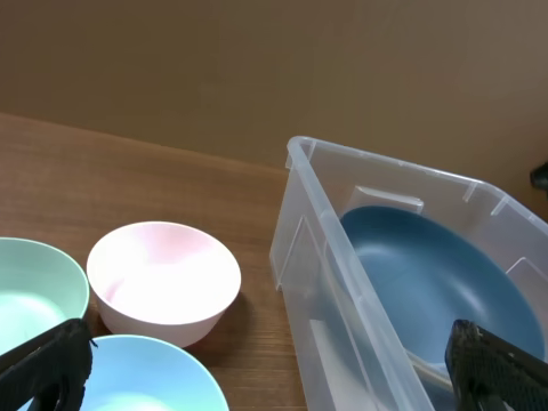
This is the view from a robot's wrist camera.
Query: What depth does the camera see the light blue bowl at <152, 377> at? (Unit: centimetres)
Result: 23.8
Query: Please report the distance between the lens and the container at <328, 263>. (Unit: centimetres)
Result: 25.3
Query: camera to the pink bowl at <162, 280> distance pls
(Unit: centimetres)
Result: 34.0
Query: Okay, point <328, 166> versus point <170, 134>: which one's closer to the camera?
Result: point <328, 166>
